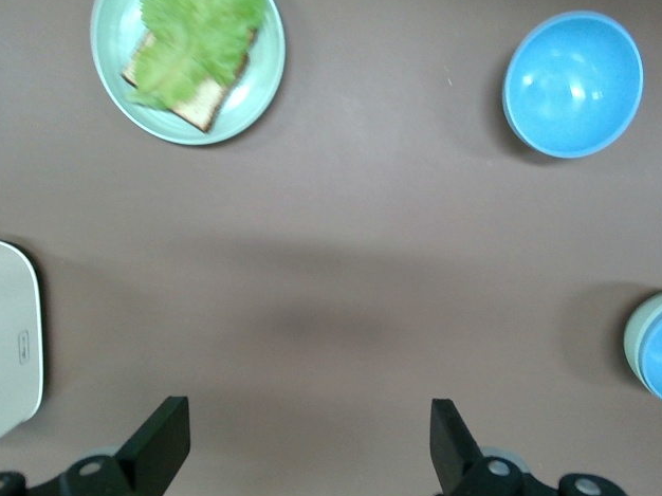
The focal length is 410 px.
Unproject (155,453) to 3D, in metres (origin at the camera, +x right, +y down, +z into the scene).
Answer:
(-0.053, 0.062, 0.124)

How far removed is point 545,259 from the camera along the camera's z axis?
482 millimetres

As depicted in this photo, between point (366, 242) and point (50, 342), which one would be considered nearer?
point (366, 242)

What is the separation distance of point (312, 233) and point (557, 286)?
302 mm

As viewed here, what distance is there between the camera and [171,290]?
501 millimetres

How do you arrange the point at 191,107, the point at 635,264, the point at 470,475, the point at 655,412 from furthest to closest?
1. the point at 655,412
2. the point at 635,264
3. the point at 191,107
4. the point at 470,475

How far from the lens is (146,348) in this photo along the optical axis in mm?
515

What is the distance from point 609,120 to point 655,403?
0.365m

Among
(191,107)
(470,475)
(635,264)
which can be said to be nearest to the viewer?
(470,475)

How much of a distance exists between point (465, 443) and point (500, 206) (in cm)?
40.5

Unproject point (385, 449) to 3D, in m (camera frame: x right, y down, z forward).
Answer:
(0.071, 0.263, 0.527)

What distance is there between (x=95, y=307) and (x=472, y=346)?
0.469 m

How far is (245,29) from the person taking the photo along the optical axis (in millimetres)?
426

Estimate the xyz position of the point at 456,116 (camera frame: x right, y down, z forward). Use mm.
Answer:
(141, -147, 459)

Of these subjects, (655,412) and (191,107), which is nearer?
(191,107)

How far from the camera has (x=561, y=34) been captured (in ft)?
1.361

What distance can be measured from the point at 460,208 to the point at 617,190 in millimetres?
182

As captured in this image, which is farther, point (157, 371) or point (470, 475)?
point (157, 371)

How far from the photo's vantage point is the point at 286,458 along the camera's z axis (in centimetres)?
53.5

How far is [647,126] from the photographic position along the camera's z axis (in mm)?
454

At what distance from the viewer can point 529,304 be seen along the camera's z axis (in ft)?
1.612

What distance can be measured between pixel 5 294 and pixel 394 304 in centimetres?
43.6

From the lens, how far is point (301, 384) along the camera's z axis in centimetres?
51.6
